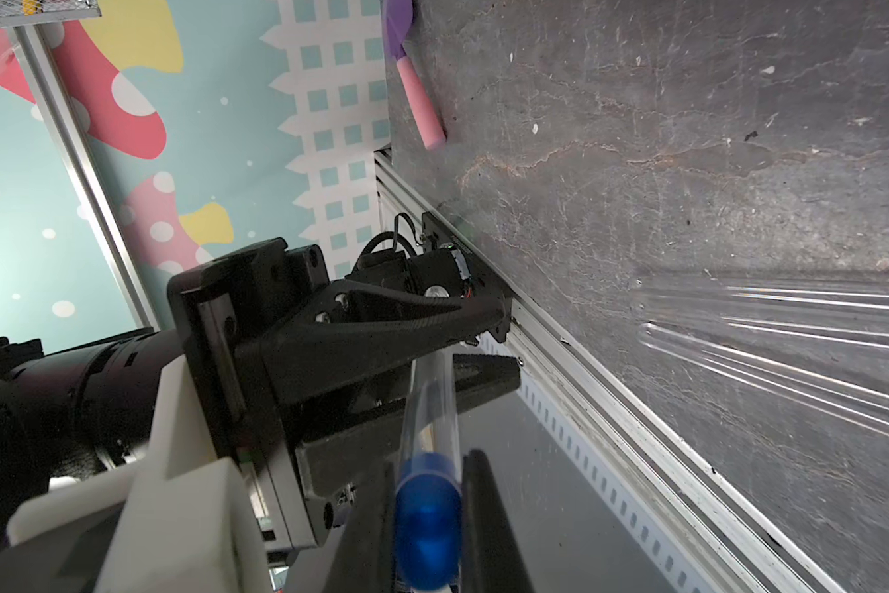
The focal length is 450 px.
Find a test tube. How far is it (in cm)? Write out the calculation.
Position in the image: (429, 482)
Edges: (399, 469), (460, 470)
Apparent size = √((460 − 399)² + (470 − 469)²) = 61 px
Physical size ≈ 1.2 cm
Distance = focal length × physical size / apparent size = 450 × 1.2 / 61 = 8.9 cm
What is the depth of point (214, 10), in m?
0.596
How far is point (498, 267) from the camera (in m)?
0.477
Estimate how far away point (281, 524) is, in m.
0.151
